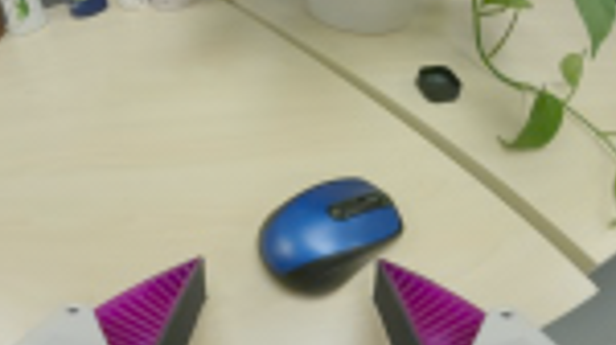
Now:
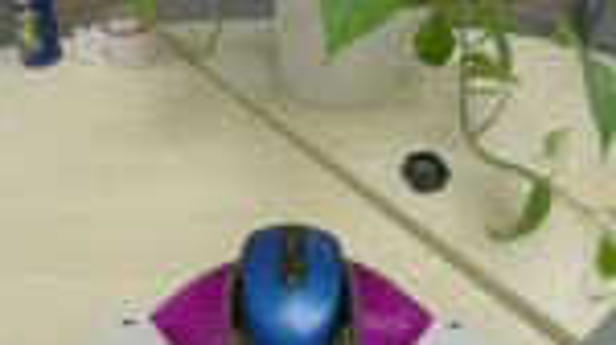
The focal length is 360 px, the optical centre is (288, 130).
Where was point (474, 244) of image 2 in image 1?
[485, 150]
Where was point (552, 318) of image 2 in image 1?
[565, 231]
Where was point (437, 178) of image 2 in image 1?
[449, 89]
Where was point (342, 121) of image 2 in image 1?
[364, 43]
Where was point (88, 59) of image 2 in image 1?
[132, 6]
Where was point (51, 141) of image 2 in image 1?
[99, 70]
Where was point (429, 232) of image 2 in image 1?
[439, 135]
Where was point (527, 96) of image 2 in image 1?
[550, 33]
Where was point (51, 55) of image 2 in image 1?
[97, 5]
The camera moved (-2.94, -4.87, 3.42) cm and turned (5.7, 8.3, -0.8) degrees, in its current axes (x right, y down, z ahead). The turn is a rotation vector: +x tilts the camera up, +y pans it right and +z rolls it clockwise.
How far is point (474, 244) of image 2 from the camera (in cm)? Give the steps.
Match in image 1: (485, 150)
Lens distortion: too large to triangulate
Estimated depth ≈ 26.7 cm
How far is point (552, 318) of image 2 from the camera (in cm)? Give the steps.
Match in image 1: (565, 231)
Lens distortion: too large to triangulate
Estimated depth ≈ 20.3 cm
